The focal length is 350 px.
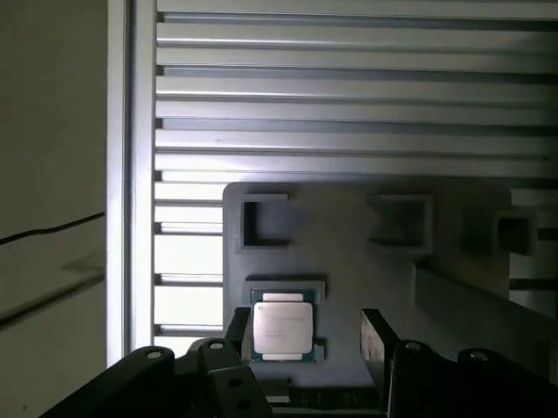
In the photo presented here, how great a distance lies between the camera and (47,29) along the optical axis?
3.509 feet

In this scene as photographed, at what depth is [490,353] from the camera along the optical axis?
108 millimetres

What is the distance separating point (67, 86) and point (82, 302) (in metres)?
0.680

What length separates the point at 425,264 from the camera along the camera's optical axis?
0.260 meters

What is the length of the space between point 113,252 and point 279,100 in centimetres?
17.2

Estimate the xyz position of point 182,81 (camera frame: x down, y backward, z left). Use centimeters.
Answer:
(-9.7, -26.3, 7.3)

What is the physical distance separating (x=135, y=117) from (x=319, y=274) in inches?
7.22

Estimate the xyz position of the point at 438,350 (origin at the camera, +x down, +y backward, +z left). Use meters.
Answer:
(0.109, -0.264, -0.123)

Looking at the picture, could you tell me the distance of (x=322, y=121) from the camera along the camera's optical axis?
26.4 cm

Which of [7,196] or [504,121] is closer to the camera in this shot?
[504,121]

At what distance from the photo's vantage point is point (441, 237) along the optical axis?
26.0cm

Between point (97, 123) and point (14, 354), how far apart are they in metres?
0.786

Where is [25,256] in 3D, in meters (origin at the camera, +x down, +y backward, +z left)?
(0.152, -1.087, 0.803)

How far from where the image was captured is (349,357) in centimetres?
26.2

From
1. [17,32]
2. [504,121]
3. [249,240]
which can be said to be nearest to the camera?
[249,240]

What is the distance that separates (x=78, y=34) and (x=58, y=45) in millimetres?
71

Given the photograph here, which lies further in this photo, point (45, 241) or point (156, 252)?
point (45, 241)

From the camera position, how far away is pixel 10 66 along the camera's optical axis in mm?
1071

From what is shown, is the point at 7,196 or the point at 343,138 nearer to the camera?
the point at 343,138

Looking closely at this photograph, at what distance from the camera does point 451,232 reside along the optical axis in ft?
0.856

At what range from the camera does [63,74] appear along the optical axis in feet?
3.521

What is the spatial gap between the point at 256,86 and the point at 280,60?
2.7 centimetres

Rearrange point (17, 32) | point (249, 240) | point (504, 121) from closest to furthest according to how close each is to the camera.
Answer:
point (249, 240) < point (504, 121) < point (17, 32)
